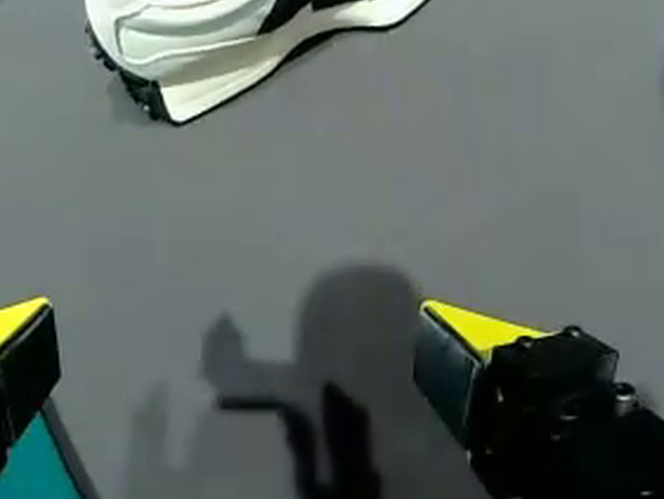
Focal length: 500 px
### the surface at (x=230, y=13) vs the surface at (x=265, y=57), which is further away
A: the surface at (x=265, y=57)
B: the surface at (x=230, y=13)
A: the surface at (x=265, y=57)

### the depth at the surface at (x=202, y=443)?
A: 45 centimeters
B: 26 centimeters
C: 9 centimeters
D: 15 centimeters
B: 26 centimeters

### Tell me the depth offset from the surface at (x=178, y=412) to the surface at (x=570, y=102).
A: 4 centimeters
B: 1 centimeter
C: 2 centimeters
A: 4 centimeters

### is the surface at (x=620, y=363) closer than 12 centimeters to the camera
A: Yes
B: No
B: No

